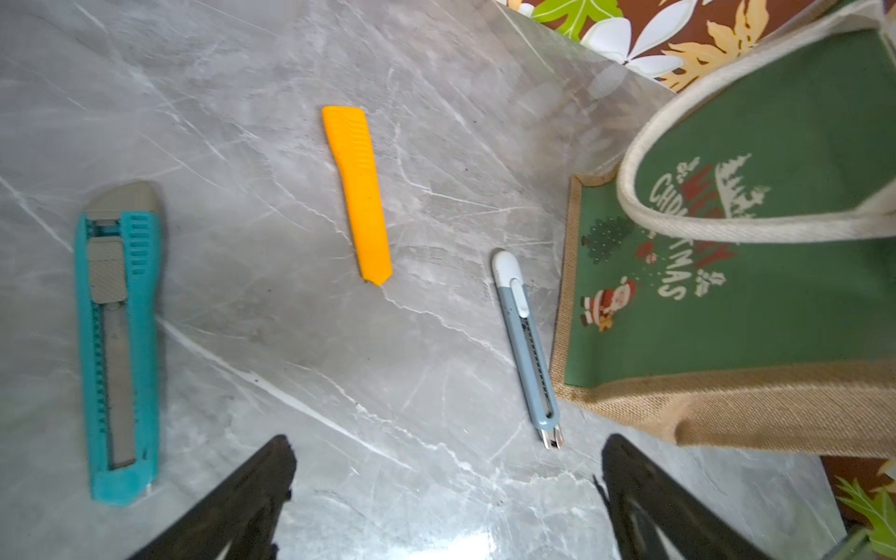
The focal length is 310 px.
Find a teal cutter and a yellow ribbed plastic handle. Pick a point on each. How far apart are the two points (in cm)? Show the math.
Teal cutter: pixel (119, 222), depth ≈ 17.7 cm
Yellow ribbed plastic handle: pixel (343, 119), depth ≈ 25.3 cm
Difference in the image plane ≈ 13.6 cm
Depth difference = 25.3 - 17.7 = 7.6 cm
Distance = sqrt(difference in the image plane^2 + depth difference^2) = sqrt(13.6^2 + 7.6^2) = 15.6 cm
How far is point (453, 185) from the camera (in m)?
0.304
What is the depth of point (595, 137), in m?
0.443
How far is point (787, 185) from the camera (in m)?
0.179
